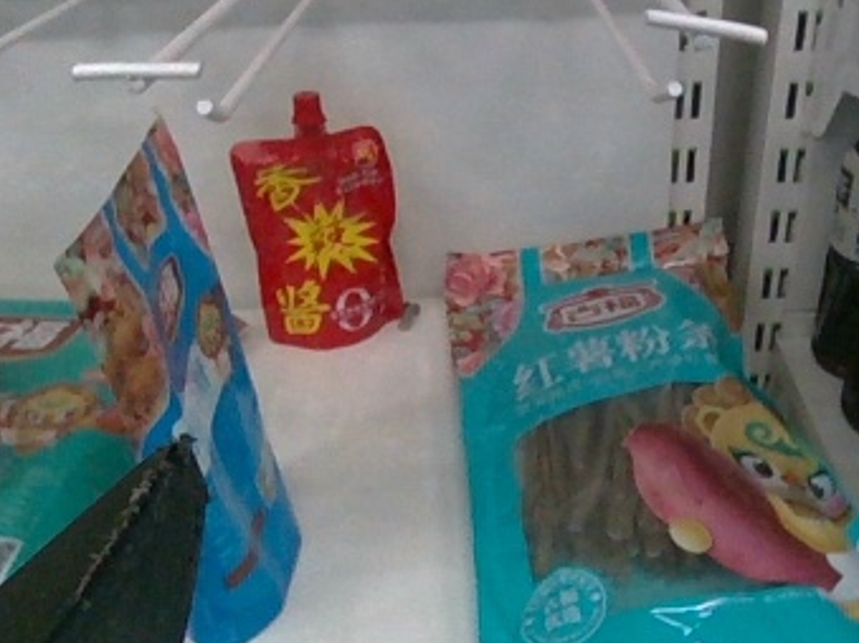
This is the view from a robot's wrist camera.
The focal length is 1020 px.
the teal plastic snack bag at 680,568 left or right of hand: Right.
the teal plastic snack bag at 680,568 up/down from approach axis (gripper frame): Down: 28.5 centimeters.
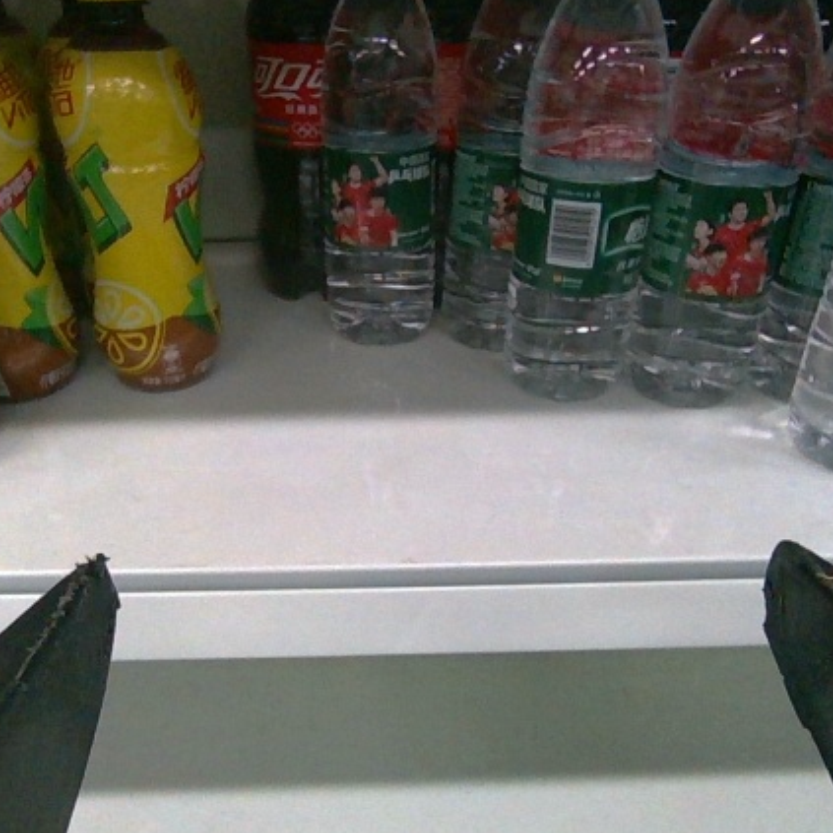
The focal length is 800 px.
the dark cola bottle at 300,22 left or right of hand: Left.
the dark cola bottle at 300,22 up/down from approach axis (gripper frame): Up: 3.7 centimeters.
